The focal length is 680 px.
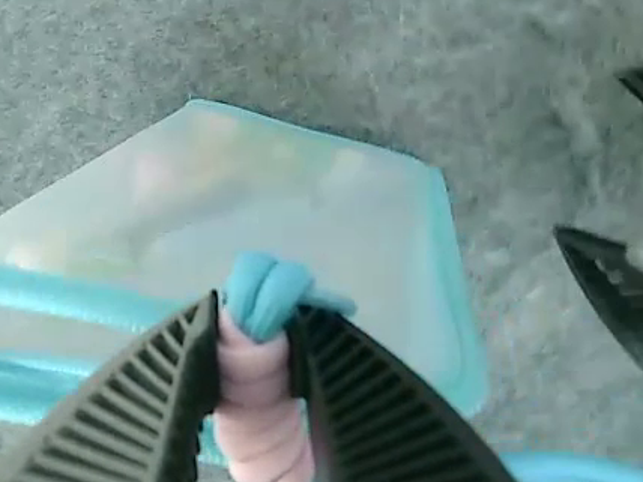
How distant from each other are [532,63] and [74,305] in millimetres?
207

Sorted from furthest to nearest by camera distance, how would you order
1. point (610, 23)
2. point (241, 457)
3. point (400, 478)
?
point (610, 23) > point (241, 457) > point (400, 478)

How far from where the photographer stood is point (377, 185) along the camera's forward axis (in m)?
0.281

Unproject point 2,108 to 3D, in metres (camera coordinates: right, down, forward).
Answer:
(-0.147, -0.061, 0.308)

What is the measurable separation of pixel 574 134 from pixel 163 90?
17.7 cm

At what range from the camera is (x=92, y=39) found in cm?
30.5

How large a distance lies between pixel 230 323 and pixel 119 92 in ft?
0.694

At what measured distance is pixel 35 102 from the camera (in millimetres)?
307

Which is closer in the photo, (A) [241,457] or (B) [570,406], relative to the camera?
(A) [241,457]

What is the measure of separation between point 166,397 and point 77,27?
253mm

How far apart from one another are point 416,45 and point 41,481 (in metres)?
0.242

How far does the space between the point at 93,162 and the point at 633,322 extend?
234 millimetres

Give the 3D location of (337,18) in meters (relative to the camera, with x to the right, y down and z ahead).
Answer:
(0.007, -0.096, 0.293)

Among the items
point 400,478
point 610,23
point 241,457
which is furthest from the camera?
point 610,23

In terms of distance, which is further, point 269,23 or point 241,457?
point 269,23

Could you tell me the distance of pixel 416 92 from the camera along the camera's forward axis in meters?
0.285

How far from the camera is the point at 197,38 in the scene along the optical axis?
0.302 metres

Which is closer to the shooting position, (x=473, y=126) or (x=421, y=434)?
(x=421, y=434)

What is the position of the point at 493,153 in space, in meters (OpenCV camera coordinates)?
(0.070, -0.036, 0.282)

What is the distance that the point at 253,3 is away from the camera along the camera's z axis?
0.299m

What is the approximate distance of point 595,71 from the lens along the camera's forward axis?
0.280 metres

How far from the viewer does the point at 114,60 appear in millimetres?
304

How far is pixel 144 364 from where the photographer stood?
0.110 metres
